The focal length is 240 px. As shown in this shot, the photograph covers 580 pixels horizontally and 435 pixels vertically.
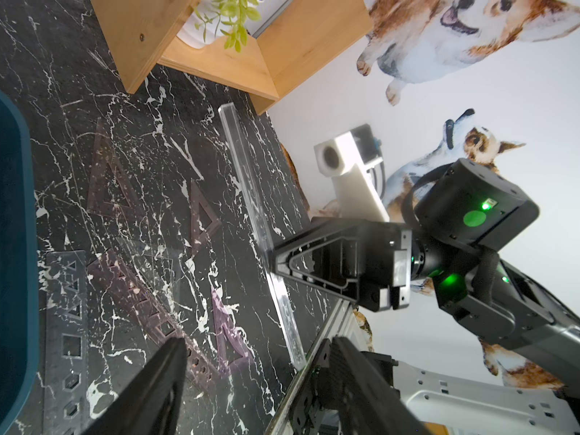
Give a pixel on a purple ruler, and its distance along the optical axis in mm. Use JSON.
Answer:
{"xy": [145, 301], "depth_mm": 263}

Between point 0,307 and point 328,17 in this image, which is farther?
point 328,17

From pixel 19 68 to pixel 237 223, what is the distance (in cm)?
32.8

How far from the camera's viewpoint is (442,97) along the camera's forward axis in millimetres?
586

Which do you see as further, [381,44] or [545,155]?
[381,44]

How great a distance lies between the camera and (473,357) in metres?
0.657

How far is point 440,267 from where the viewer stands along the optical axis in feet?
0.903

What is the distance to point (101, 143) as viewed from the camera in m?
0.270

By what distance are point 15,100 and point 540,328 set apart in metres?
0.558

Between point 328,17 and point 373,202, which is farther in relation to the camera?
point 328,17

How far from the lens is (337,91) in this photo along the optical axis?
65.6 cm

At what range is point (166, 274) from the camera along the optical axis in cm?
29.4

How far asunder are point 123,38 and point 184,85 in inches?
5.16

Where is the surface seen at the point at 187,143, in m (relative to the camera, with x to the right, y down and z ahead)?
(-0.176, -0.118, 0.391)

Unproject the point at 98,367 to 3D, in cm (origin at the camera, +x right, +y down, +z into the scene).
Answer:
(-18.2, 13.3, 21.2)

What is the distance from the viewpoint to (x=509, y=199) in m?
0.232

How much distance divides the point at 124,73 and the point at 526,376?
97.1 cm

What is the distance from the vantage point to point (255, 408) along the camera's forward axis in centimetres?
35.3
